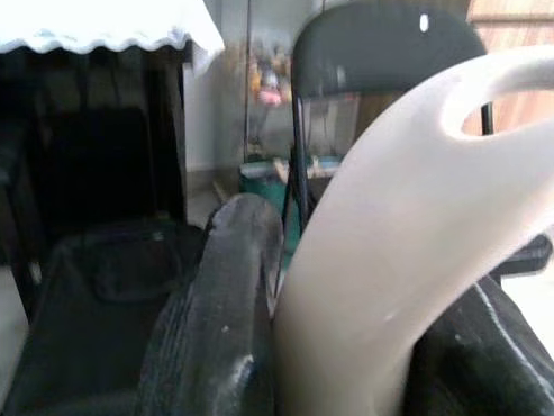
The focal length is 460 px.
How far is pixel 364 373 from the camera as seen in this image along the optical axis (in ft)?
0.197

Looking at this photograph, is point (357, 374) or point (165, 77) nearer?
point (357, 374)

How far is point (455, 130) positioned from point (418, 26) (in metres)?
0.911

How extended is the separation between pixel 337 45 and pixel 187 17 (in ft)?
0.892

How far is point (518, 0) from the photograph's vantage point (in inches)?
43.85

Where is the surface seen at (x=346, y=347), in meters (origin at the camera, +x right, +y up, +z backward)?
(0.009, -0.019, -0.060)

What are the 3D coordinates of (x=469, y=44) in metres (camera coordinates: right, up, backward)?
(0.374, 0.317, -0.891)

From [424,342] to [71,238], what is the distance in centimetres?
101.5

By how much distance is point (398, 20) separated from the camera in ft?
2.841

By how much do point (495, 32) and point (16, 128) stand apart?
1.120 meters

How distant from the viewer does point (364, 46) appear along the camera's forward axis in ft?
2.787

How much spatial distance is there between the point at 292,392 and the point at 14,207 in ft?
2.928

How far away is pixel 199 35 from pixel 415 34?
40.8 cm

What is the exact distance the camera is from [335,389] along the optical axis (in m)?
0.062

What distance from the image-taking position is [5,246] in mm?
841

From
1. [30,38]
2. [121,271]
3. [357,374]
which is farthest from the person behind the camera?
[121,271]

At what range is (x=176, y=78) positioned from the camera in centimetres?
92.0

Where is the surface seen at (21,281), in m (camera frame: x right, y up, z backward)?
(-0.505, -0.146, -0.881)

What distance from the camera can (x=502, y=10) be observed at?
1118 millimetres

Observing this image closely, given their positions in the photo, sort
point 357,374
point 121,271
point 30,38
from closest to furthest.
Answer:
1. point 357,374
2. point 30,38
3. point 121,271

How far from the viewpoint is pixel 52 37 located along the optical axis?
73.0 cm

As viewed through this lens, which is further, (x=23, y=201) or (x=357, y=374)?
(x=23, y=201)

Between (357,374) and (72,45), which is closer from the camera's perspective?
(357,374)
